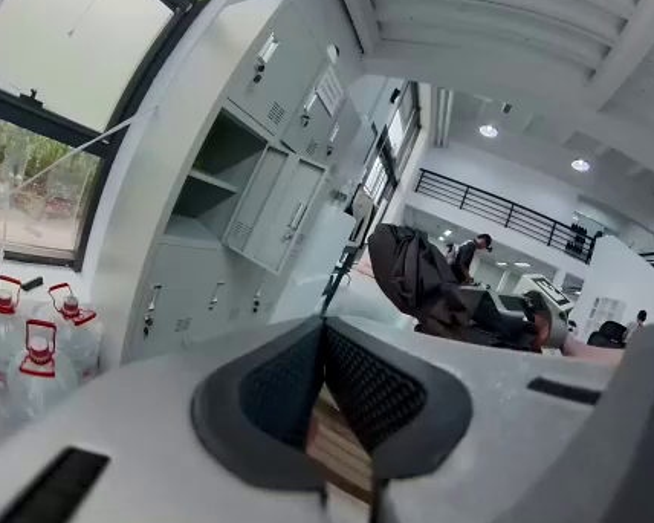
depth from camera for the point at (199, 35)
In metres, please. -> approx. 0.595m
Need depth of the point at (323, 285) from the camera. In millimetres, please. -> approx. 1860mm
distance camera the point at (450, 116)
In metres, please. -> approx. 4.982m
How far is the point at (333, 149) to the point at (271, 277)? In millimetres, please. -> approx. 773mm
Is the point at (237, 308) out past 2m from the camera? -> no
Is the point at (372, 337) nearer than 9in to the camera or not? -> yes
